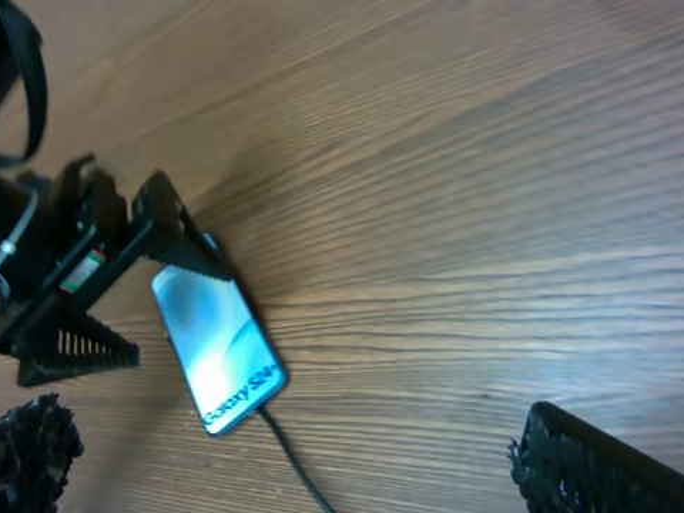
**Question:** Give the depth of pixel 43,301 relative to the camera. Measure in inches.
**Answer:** roughly 8.9 inches

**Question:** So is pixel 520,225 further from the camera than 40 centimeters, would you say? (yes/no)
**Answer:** no

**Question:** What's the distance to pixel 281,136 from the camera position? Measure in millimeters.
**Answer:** roughly 397 millimeters

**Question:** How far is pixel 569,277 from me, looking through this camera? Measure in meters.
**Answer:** roughly 0.263 meters

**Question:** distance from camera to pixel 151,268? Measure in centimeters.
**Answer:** roughly 42.9 centimeters

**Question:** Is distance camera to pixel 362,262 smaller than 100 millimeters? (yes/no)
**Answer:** no

